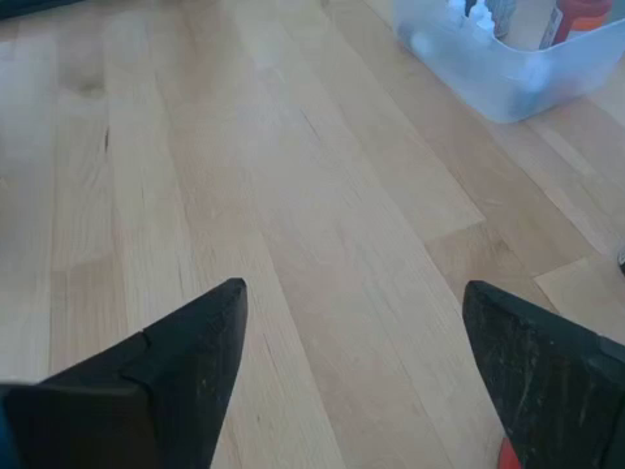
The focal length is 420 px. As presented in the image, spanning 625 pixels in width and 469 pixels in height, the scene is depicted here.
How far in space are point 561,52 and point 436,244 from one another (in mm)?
158

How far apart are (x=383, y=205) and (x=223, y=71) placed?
0.224 meters

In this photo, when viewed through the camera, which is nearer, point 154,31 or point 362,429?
point 362,429

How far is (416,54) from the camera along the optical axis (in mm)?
386

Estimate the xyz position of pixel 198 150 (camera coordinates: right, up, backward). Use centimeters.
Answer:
(-9.2, 6.8, -33.9)

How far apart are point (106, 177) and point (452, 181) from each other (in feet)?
0.866

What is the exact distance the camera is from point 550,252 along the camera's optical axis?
10.05 inches

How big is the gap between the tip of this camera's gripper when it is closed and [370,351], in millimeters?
131

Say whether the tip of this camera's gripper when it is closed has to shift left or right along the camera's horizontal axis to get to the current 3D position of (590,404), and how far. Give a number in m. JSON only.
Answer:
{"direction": "right", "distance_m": 0.031}

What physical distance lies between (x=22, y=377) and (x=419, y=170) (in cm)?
28.4

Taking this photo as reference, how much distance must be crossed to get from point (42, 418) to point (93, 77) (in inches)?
18.11

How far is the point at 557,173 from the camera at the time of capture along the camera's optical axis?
291 millimetres

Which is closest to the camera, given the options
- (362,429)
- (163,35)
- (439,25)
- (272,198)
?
(362,429)

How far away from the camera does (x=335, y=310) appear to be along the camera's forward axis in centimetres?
24.6

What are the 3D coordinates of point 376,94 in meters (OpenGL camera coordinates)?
(0.056, 0.121, -0.361)

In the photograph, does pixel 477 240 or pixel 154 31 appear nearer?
pixel 477 240

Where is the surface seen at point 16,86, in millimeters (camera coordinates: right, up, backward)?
(-296, 148, -419)

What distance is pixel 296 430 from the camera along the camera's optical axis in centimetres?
21.0

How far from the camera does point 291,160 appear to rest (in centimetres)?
32.2

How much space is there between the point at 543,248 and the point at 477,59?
150 millimetres

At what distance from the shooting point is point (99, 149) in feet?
1.152

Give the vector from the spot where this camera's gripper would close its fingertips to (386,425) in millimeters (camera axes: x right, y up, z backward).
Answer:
(24, -77, -98)

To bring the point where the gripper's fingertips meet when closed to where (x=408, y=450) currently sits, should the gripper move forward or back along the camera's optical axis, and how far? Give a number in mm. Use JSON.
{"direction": "forward", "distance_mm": 91}

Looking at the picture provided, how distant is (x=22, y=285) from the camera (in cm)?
27.7

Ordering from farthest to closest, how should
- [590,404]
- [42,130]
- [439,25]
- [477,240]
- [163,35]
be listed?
[163,35]
[42,130]
[439,25]
[477,240]
[590,404]

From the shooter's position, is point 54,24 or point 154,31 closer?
point 154,31

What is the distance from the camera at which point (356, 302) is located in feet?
0.813
